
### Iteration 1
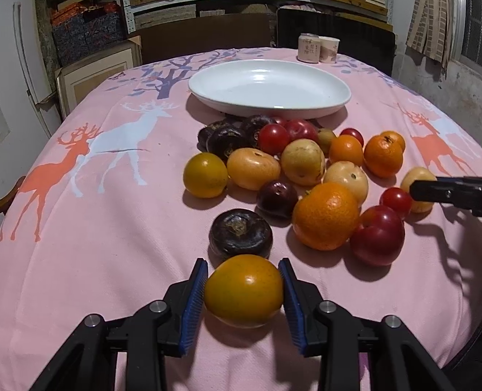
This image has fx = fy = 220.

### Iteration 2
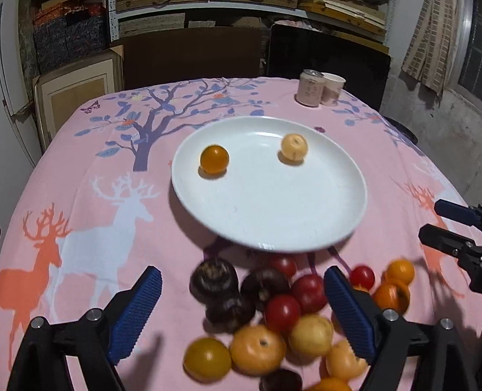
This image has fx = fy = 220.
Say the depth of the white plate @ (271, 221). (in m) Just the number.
0.252
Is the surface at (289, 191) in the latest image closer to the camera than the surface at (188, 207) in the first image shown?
nope
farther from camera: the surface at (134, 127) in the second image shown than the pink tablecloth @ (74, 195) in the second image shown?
yep
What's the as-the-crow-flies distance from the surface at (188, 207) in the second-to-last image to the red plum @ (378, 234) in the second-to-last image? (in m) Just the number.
0.145
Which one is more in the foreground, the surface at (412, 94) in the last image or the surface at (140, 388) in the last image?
surface at (140, 388) in the last image
